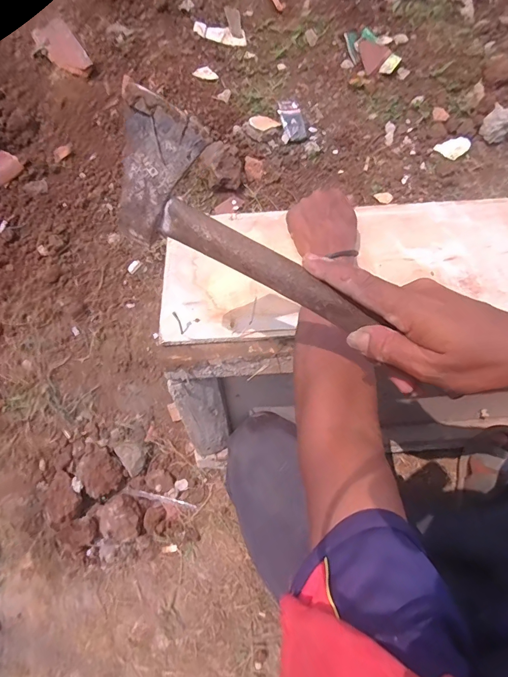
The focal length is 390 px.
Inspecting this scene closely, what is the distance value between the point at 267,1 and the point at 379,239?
0.944m

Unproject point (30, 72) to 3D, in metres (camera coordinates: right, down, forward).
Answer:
(-0.536, -0.638, 0.942)

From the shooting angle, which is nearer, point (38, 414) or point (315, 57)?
point (38, 414)

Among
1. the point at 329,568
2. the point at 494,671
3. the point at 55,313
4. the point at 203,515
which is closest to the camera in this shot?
the point at 494,671

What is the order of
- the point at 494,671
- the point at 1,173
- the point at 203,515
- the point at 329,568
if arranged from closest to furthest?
1. the point at 494,671
2. the point at 329,568
3. the point at 203,515
4. the point at 1,173

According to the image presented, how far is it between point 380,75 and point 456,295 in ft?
3.293

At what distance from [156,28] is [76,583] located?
49.97 inches

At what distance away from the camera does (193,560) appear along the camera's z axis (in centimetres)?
69.5

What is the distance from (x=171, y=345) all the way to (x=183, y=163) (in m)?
0.229

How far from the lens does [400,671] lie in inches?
6.59

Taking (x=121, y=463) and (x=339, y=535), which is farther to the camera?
(x=121, y=463)

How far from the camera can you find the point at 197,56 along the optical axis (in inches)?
39.01

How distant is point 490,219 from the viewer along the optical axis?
521 mm

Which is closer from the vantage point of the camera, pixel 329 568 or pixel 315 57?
pixel 329 568

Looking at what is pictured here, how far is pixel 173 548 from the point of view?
712mm

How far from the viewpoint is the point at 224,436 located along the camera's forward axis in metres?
0.653

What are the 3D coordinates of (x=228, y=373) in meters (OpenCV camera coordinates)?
(-0.030, 0.040, 0.453)

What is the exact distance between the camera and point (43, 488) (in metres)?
0.750

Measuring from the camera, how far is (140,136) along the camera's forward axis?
23.9 centimetres

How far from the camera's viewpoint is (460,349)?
0.236 m

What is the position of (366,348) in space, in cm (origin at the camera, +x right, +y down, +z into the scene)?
(7.6, 0.7, 26.5)

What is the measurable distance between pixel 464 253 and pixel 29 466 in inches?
32.07

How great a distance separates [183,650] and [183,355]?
21.59 inches
